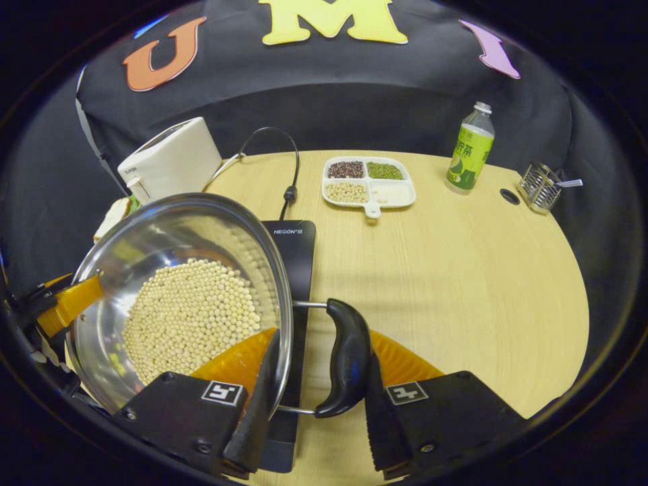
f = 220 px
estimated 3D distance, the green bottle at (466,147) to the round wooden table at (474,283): 253 millimeters
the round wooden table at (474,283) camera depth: 239 millimeters
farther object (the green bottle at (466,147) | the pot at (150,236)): the green bottle
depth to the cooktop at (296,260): 219 millimeters
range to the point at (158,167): 264 millimeters
